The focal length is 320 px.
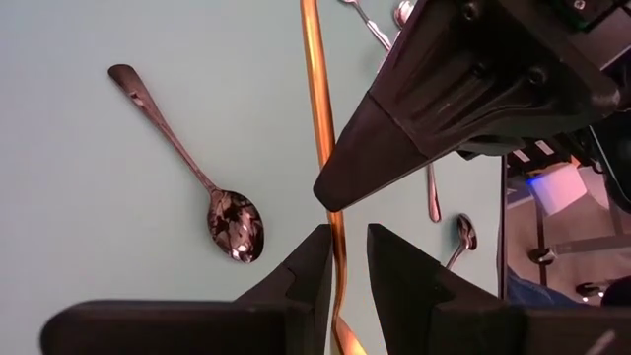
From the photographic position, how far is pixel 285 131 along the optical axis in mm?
285

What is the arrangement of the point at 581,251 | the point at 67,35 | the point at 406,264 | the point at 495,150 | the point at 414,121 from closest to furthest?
1. the point at 406,264
2. the point at 414,121
3. the point at 495,150
4. the point at 67,35
5. the point at 581,251

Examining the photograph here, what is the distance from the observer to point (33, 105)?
19.4 centimetres

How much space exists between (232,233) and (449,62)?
0.180m

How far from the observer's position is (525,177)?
2.574ft

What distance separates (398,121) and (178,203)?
0.570 ft

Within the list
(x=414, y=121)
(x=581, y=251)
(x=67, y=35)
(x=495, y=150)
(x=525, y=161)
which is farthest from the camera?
(x=581, y=251)

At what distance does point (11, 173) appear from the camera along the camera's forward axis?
0.180 m

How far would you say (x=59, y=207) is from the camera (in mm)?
186

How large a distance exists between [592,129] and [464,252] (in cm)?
26.4

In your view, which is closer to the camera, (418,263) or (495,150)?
(418,263)

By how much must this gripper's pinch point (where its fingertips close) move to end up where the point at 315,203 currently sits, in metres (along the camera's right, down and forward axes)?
(-0.012, 0.001, 0.169)

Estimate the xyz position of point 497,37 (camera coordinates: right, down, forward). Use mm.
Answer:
(49, -39, 86)

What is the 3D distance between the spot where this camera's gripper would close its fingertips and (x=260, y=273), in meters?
0.145

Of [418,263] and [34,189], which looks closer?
[418,263]

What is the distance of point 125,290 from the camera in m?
0.190

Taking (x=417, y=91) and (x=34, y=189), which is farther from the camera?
(x=34, y=189)

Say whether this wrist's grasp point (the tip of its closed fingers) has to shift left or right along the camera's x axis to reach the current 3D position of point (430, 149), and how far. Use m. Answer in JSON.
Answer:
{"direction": "right", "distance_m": 0.025}

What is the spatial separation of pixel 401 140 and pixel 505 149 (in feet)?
0.182

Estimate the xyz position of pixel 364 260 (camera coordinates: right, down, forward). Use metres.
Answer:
(0.041, 0.072, 0.287)

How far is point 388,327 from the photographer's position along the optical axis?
8.2 centimetres

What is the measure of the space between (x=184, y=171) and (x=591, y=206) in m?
2.821

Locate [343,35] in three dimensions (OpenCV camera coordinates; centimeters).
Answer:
(2.9, -16.9, 36.9)

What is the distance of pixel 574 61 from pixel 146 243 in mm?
225

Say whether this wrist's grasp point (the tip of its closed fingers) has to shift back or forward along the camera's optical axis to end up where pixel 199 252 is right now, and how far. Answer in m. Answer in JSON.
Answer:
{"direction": "forward", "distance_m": 0.109}

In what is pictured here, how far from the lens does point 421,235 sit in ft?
1.098

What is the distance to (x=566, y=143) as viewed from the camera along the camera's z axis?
2.010ft
